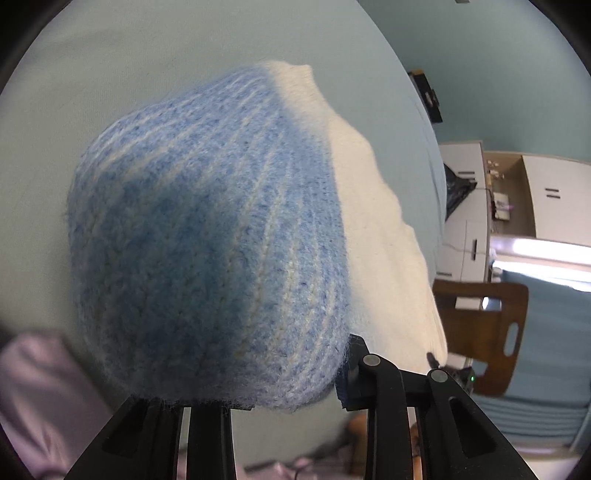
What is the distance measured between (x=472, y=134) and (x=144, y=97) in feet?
7.098

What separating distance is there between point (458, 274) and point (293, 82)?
1.482 m

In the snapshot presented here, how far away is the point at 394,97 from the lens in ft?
1.392

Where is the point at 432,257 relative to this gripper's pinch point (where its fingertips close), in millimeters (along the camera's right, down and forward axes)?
(474, -29, 576)

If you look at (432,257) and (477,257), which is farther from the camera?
(477,257)

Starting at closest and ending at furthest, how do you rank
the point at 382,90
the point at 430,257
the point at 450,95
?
the point at 382,90 → the point at 430,257 → the point at 450,95

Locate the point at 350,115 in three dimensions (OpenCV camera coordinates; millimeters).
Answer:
(81, -215, 296)

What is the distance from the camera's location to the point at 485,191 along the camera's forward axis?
1.204 meters

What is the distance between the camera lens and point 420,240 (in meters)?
0.584

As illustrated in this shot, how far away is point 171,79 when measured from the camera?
12.6cm

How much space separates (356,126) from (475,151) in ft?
6.057

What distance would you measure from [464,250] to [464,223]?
0.647ft

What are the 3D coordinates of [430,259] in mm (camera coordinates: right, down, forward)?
(457, 10, 691)

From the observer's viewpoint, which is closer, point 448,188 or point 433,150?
point 433,150

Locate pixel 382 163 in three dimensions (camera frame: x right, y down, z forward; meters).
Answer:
(0.156, -0.170, 0.376)

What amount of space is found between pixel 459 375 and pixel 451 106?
5.931 ft

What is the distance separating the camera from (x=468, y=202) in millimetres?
1268

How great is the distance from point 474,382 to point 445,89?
5.862ft

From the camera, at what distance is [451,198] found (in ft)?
3.895

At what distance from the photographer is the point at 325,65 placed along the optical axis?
247 millimetres

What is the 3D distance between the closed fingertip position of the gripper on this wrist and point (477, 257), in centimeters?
155.6

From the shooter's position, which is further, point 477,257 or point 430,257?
point 477,257

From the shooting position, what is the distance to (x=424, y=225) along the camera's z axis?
0.610m

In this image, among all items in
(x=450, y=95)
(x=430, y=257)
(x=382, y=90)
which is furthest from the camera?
(x=450, y=95)

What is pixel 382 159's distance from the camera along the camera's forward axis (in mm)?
374
